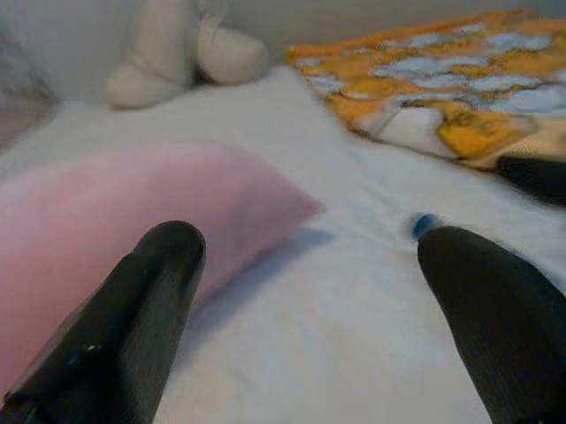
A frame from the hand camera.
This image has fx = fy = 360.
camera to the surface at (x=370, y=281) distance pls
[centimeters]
34.1
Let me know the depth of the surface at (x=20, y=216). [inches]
9.2
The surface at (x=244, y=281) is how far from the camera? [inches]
14.2
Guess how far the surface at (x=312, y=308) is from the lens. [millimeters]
324
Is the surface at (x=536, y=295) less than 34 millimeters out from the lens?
no
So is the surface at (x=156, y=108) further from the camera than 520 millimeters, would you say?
yes
